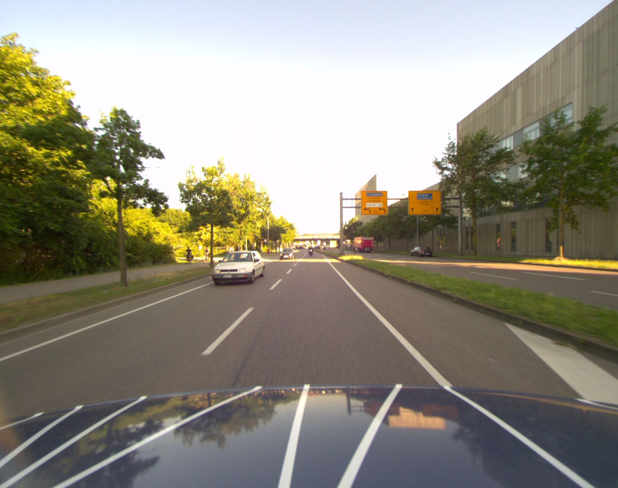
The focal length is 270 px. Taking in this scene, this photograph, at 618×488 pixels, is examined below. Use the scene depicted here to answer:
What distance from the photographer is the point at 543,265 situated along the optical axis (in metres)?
20.4

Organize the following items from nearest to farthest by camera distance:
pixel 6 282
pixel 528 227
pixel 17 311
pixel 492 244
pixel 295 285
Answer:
pixel 17 311 → pixel 295 285 → pixel 6 282 → pixel 528 227 → pixel 492 244

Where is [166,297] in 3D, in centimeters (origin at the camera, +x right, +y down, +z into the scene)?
(-500, 189, 947)

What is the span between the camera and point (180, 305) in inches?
318

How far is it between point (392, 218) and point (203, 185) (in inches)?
1583

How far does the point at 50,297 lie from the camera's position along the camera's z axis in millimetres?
8901

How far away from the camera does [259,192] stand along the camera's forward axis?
3115cm

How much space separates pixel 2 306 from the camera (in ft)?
25.2

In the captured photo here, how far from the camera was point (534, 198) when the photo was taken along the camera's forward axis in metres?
22.1

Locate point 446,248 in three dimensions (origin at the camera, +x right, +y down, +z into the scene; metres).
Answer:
(25.08, 0.92, 49.68)

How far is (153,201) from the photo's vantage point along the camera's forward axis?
12000 millimetres

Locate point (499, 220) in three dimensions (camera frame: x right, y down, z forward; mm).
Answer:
(25301, -3083, 36332)

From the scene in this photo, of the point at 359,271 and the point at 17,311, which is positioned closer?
the point at 17,311

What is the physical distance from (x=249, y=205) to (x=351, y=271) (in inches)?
612

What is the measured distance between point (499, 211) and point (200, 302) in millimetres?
33434

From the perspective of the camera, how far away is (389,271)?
14.0m

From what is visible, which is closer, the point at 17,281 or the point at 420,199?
the point at 17,281

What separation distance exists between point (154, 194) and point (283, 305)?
8.58 metres

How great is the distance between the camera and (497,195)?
26527mm

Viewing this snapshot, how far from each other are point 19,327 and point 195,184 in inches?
569

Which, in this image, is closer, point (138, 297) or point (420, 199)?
point (138, 297)

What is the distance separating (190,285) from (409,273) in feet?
33.2

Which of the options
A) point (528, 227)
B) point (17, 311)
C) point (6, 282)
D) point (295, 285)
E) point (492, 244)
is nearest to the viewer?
point (17, 311)
